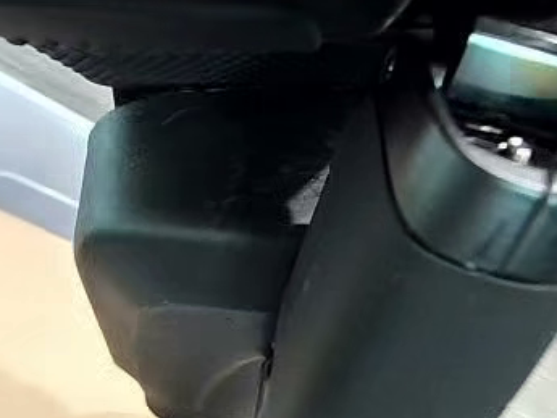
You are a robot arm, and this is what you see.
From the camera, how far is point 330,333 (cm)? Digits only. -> 7.6
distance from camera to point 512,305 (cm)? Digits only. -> 6.5
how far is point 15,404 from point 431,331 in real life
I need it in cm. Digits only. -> 27.9
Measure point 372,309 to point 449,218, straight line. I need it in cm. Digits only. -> 1.8
